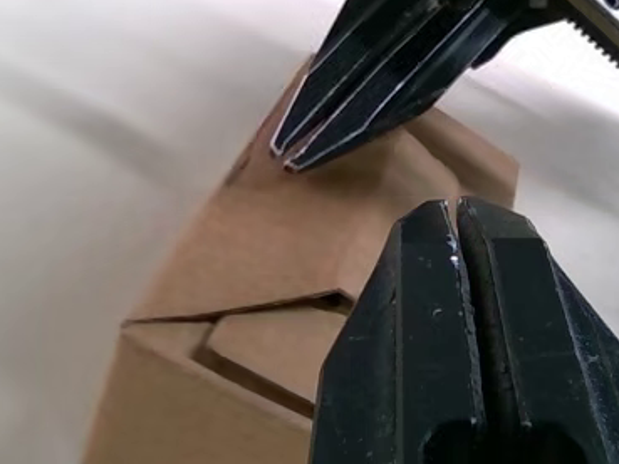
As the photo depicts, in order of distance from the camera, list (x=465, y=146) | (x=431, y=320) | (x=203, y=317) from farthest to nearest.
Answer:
(x=465, y=146)
(x=203, y=317)
(x=431, y=320)

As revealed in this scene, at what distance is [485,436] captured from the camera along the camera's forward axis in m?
0.058

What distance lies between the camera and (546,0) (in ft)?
0.482

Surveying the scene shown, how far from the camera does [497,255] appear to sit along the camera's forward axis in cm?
7.1

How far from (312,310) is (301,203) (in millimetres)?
26

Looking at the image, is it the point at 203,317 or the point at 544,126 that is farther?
the point at 544,126

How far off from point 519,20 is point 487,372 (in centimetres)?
11.9

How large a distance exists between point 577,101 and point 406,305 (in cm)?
32.2

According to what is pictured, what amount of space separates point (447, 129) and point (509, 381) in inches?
5.59

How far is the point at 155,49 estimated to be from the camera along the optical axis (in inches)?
9.72

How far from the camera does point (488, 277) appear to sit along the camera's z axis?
6.9 centimetres

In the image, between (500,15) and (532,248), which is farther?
(500,15)

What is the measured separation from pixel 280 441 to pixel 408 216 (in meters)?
0.057

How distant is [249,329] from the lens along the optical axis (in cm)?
12.0

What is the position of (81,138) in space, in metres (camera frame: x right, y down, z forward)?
(-0.071, -0.030, 0.211)

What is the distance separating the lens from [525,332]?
0.063 meters

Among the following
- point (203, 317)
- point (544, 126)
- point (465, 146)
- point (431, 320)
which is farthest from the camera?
point (544, 126)

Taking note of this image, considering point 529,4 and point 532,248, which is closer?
point 532,248

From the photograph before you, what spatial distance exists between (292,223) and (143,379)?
4.1 cm

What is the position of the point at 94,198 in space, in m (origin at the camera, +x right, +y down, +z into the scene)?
(-0.062, -0.010, 0.199)

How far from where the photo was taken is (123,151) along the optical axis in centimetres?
21.3

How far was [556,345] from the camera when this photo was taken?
0.061 m

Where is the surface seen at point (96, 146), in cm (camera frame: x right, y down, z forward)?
(-6.6, -2.7, 21.1)
